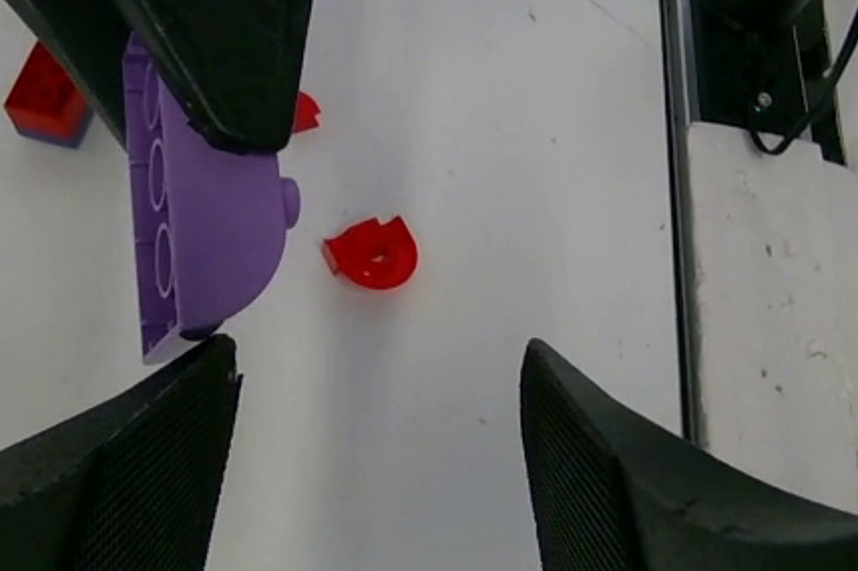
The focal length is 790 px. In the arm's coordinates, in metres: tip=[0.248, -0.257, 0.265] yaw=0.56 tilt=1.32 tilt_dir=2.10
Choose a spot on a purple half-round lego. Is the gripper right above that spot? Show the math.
Purple half-round lego: pixel (213, 214)
Going straight down, the gripper lands at: (331, 515)
Gap right in the image ≈ -0.028 m
Gap up in the image ≈ 0.013 m
Image right, in the arm's axes = (cos(yaw), sin(yaw)) = (cos(0.56), sin(0.56)) = (0.847, 0.531)
Image up, in the arm's axes = (-sin(yaw), cos(yaw)) = (-0.531, 0.847)
Move = gap right × image right + gap up × image up = -0.028 × (0.847, 0.531) + 0.013 × (-0.531, 0.847) = (-0.031, -0.004) m
Target = tip + move = (0.248, -0.257) + (-0.031, -0.004) = (0.217, -0.261) m
Distance to move = √((-0.031)² + (-0.004)²) = 0.031 m
Lined up (within 0.02 m)? 0.031 ≥ 0.02, so no
